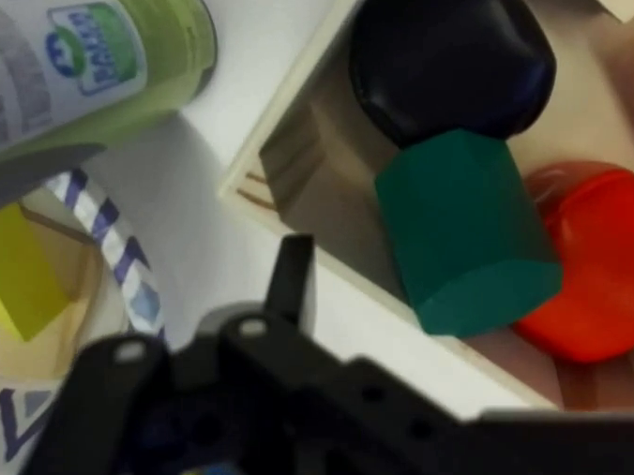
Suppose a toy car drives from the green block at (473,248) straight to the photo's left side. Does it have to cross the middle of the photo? yes
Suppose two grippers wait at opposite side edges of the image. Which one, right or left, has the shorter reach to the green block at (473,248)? right
